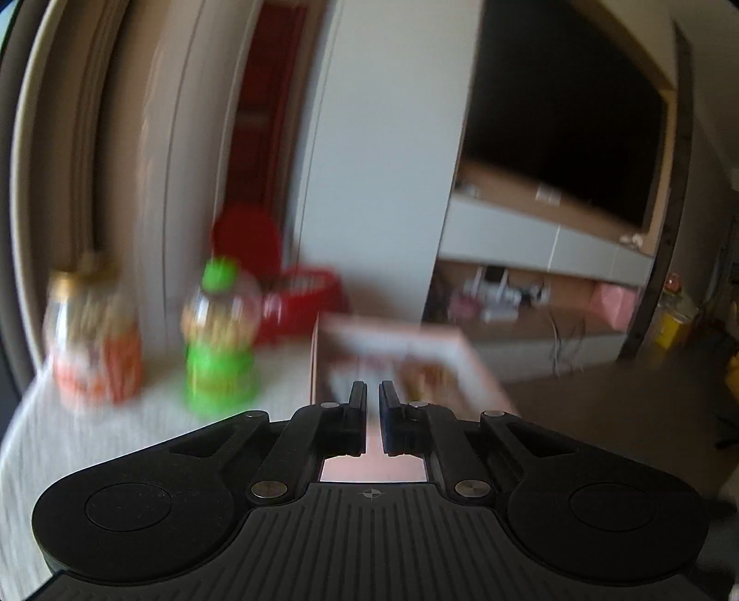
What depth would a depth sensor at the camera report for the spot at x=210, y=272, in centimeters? Approx. 30.6 centimeters
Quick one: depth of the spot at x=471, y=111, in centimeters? Approx. 102.9 centimeters
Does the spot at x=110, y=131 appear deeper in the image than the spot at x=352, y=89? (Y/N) N
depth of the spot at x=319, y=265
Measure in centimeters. Approx. 95.6 centimeters
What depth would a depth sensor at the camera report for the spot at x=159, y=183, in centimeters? Approx. 56.9 centimeters
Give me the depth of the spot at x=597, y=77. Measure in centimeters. Approx. 113.9 centimeters
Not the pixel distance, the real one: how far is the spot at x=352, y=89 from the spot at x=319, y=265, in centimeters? Approx. 49.6 centimeters
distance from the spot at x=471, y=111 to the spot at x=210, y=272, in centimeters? Approx. 109.1 centimeters
